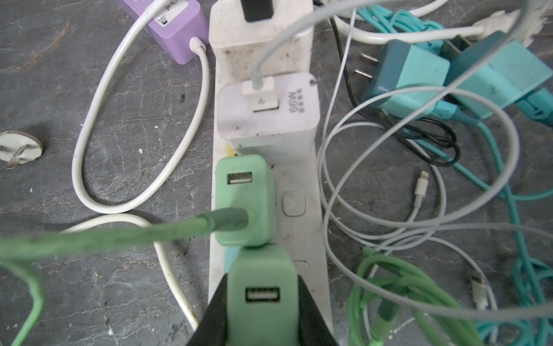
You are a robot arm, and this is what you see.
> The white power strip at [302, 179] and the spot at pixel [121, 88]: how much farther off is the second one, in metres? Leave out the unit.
0.084
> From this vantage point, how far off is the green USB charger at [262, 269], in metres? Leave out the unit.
0.071
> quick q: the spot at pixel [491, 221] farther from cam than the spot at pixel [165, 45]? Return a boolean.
false
